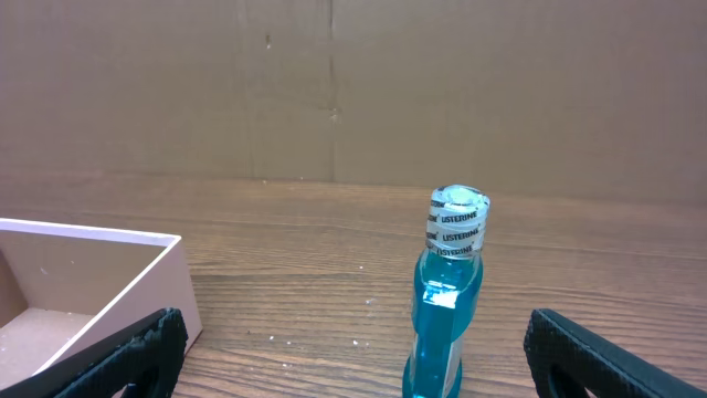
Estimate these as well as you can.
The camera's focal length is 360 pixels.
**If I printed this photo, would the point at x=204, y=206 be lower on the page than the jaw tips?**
No.

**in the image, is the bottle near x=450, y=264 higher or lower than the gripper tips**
In the image, the bottle near x=450, y=264 appears higher than the gripper tips.

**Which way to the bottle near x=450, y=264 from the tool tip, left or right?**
Right for the bottle near x=450, y=264.

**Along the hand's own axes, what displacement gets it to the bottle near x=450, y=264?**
Move 54mm to the right, 43mm down and 90mm forward.

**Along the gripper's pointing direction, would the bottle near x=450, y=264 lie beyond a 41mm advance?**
yes

